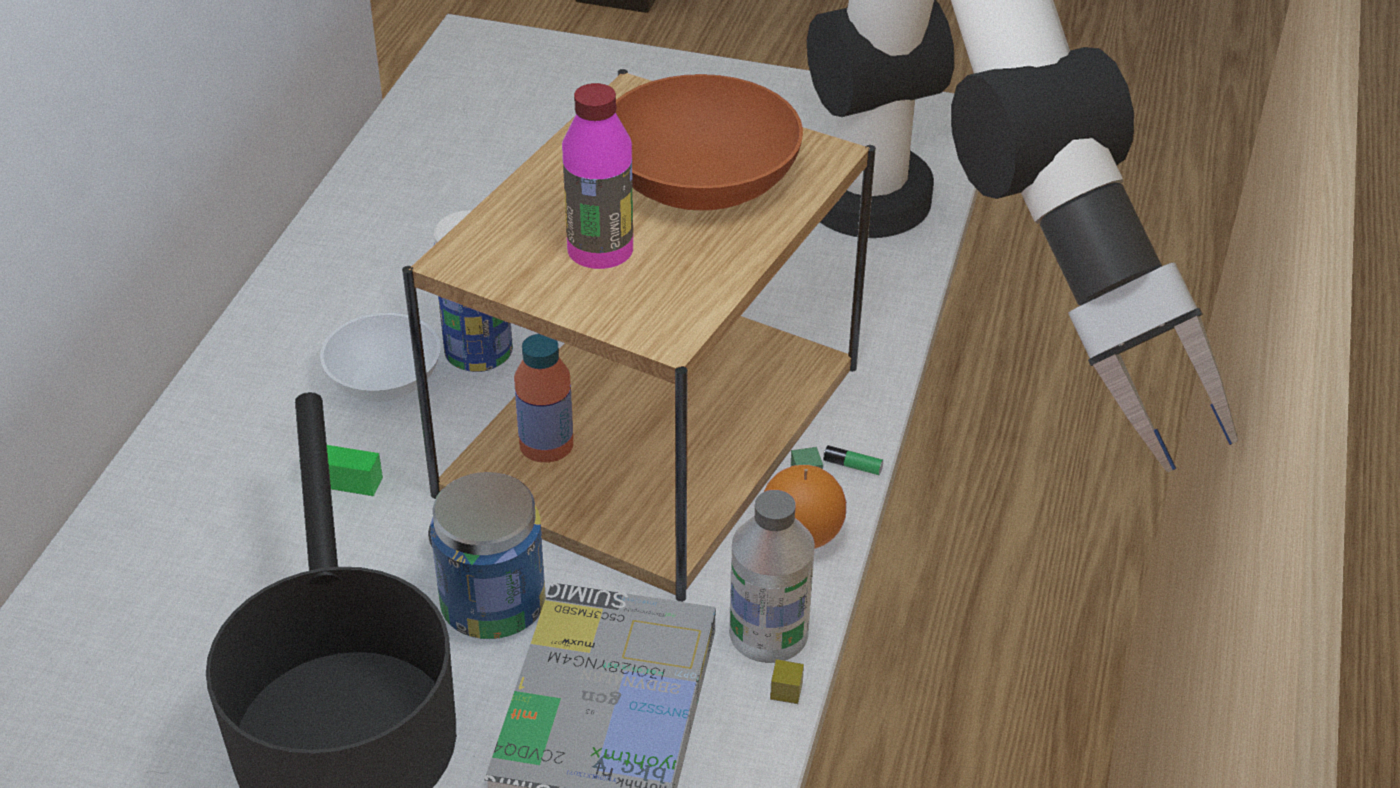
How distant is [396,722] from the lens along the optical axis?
1.37 metres

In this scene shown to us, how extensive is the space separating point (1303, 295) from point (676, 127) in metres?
0.53

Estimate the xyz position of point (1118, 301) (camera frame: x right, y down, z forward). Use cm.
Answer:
(32.2, -7.1, 141.9)

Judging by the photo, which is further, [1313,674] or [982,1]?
[982,1]

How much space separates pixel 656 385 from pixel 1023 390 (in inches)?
55.46

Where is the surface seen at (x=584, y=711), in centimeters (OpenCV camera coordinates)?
(-8.4, 23.2, 134.4)

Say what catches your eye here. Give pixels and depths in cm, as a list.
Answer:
- bowl (708, 140): 150.8 cm
- battery (853, 460): 156.8 cm

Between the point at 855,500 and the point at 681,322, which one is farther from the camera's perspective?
the point at 855,500

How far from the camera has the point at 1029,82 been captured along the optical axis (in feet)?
4.61

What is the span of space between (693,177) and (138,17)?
0.57 metres

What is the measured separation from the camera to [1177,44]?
3712mm

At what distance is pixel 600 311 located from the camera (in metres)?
1.35

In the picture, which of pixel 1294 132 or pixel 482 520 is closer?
pixel 482 520

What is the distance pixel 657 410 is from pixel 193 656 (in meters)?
0.44

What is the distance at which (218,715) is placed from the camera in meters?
1.26

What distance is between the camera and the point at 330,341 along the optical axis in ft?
5.40

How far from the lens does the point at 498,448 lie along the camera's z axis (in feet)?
5.15

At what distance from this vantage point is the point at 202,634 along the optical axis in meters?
1.43
